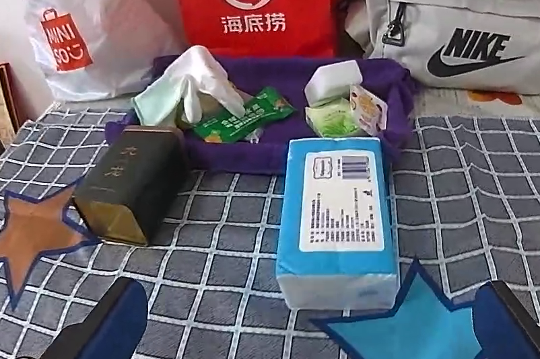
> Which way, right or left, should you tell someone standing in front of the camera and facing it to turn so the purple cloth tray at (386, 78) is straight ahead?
Left.
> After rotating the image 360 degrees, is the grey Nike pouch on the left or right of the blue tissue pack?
Right.
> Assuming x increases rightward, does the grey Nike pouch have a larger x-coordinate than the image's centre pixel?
Yes.
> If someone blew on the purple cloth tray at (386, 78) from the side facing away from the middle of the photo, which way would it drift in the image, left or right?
Left.
